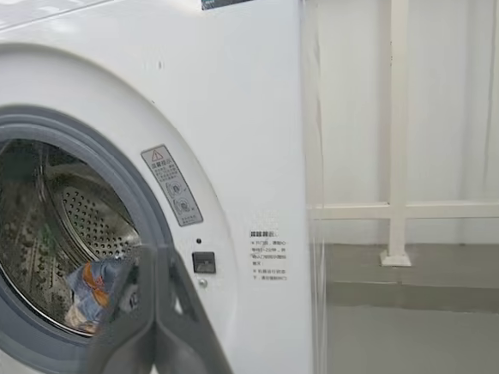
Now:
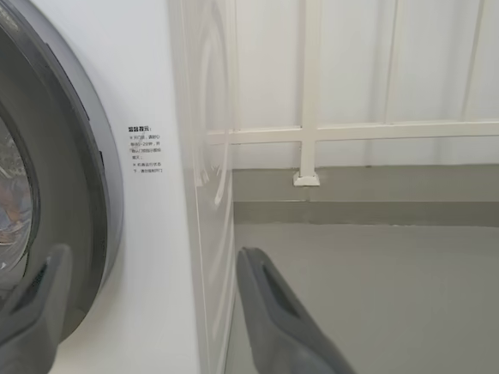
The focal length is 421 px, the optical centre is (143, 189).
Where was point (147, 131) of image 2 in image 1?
[271, 237]
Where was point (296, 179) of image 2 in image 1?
[384, 258]
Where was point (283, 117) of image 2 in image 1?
[366, 192]
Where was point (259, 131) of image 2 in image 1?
[341, 207]
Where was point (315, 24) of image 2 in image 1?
[401, 100]
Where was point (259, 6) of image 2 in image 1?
[338, 82]
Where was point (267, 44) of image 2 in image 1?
[348, 118]
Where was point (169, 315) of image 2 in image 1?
out of view
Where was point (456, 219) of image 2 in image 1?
out of view
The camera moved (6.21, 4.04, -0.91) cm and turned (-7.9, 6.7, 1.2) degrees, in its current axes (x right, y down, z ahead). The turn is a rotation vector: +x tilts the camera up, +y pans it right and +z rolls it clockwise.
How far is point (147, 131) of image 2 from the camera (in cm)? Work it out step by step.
Same point in image 1: (271, 237)
Lens distortion: small
Without the rotation = (271, 237) rotated by (7.9, -6.7, -1.2) degrees = (219, 176)
Shift in x = 219 - 147 = 72 px
Pixels from centre = 219 - 143 = 76 px
Depth = (focal length * move right - pixels from centre * move ahead) / shift = (421 * 6.21 - 76 * (-0.91)) / 72 = (2614.41 - (-69.16)) / 72 = 2683.57 / 72 = 37.3 cm
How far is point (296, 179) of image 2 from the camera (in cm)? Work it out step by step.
Same point in image 1: (384, 258)
Lens distortion: small
Without the rotation = (384, 258) rotated by (7.9, -6.7, -1.2) degrees = (321, 193)
Shift in x = 321 - 296 = 25 px
Pixels from centre = 321 - 143 = 178 px
Depth = (focal length * move right - pixels from centre * move ahead) / shift = (421 * 6.21 - 178 * (-0.91)) / 25 = (2614.41 - (-161.98)) / 25 = 2776.39 / 25 = 111.1 cm
